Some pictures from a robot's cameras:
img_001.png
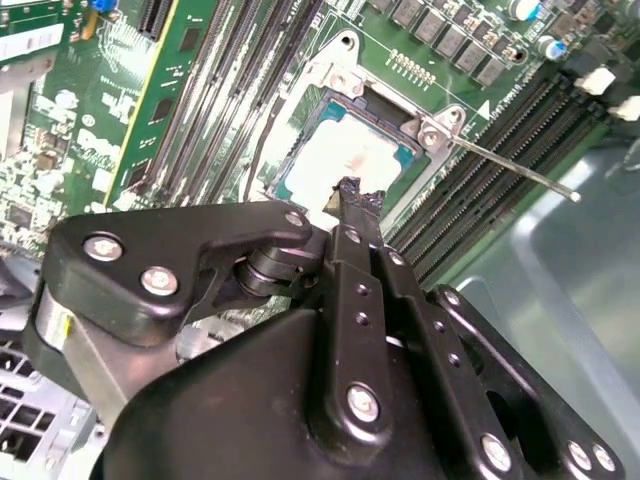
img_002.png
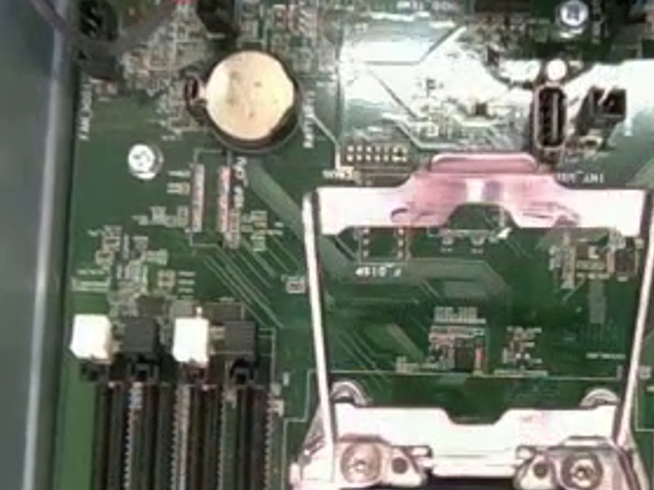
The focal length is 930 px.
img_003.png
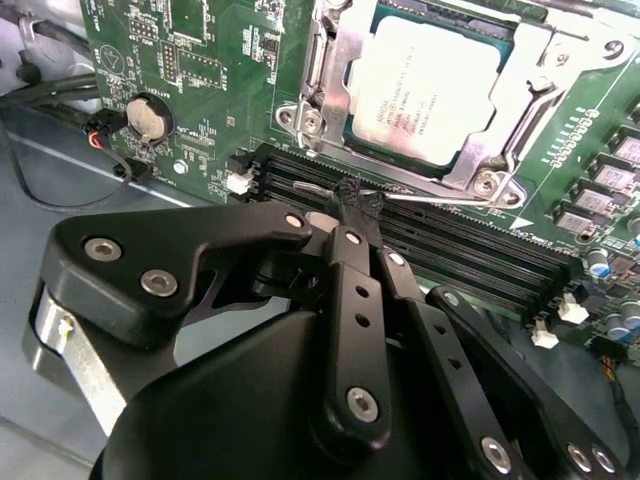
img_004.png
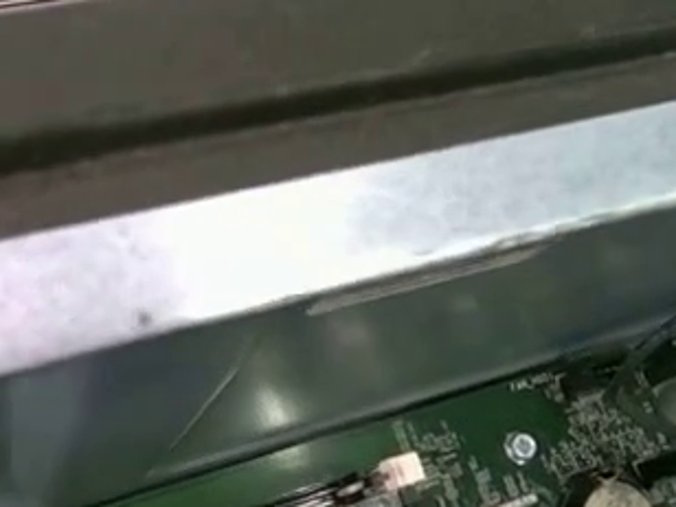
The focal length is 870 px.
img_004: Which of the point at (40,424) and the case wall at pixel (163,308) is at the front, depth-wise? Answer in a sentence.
Pretty sure it's the case wall at pixel (163,308).
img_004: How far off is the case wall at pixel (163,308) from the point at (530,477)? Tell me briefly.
About 18.8 centimeters apart.
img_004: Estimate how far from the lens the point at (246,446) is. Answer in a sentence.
The depth is 18.6 centimeters.
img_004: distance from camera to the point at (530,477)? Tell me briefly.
Roughly 21.4 centimeters from the viewpoint.
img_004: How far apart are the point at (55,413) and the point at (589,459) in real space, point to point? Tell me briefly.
Looks like 15.7 centimeters.
